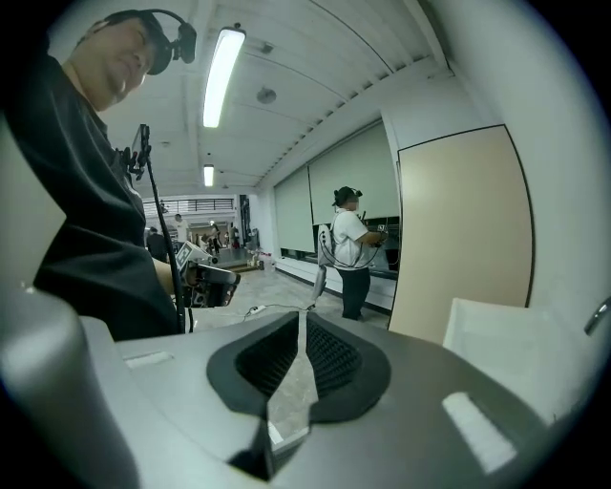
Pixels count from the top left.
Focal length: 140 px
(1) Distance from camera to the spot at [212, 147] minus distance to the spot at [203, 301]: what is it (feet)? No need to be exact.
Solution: 7ft
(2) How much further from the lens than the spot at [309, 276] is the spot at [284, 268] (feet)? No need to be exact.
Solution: 3ft
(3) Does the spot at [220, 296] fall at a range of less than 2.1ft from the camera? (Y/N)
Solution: Y
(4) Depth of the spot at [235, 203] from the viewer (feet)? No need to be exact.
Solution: 17ft
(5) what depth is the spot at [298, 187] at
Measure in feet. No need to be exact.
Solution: 11ft
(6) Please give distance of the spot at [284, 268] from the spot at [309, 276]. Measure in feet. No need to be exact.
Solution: 3ft
